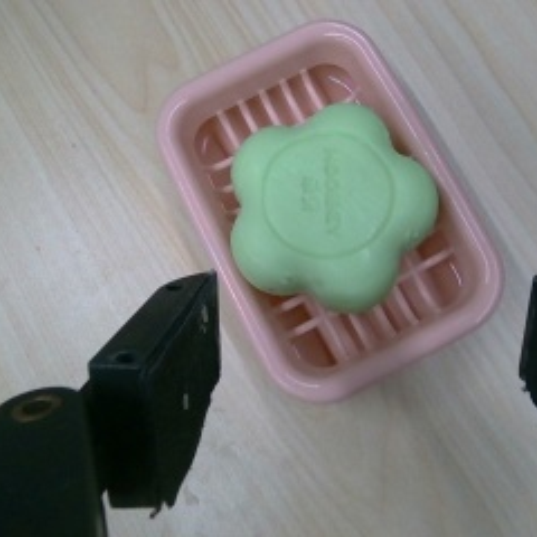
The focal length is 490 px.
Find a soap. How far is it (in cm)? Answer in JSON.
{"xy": [334, 209], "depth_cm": 14.2}
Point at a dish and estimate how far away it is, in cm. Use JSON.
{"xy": [186, 110], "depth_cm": 17.1}
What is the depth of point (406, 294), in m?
0.176
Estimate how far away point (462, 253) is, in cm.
16.6
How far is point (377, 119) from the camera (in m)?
0.152
